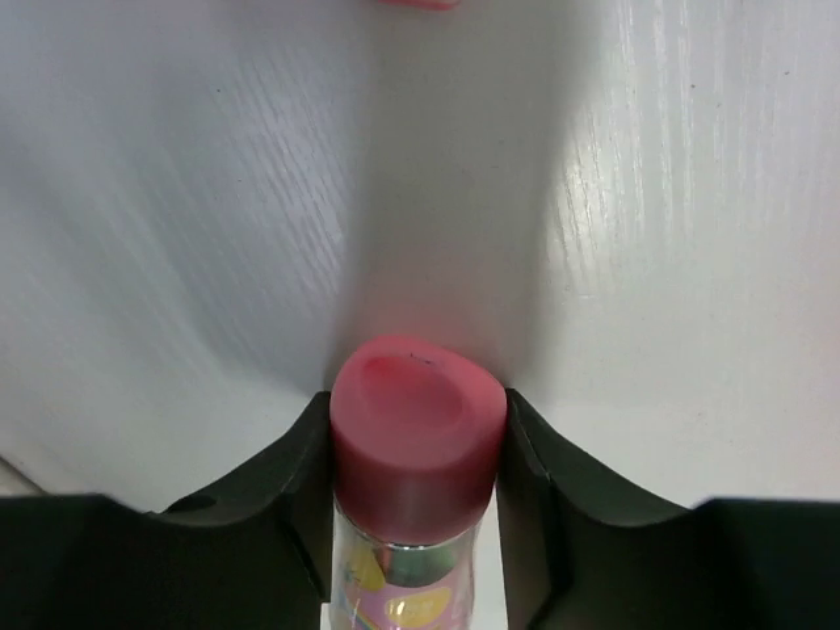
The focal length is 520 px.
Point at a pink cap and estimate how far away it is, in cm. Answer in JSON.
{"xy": [418, 414], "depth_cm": 11.3}
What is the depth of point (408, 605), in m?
0.133
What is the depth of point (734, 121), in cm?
10.0
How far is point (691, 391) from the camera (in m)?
0.144
